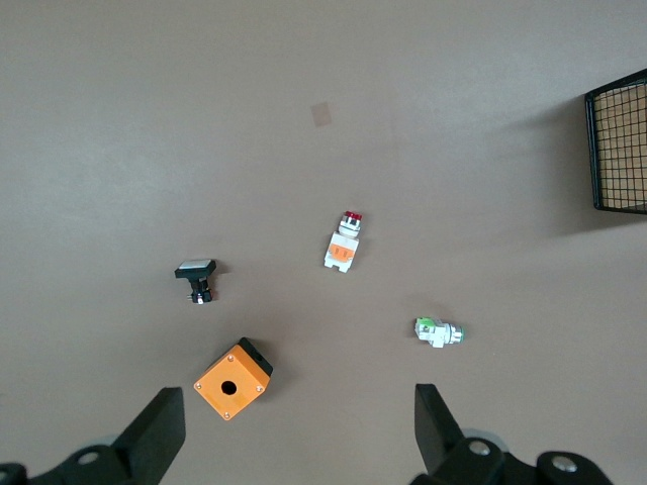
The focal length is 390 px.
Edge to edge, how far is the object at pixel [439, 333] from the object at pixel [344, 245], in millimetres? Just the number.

122

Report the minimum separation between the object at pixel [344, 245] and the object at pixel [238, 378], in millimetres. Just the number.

164

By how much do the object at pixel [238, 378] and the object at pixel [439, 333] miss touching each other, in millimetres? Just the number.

217

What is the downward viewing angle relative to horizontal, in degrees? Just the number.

80

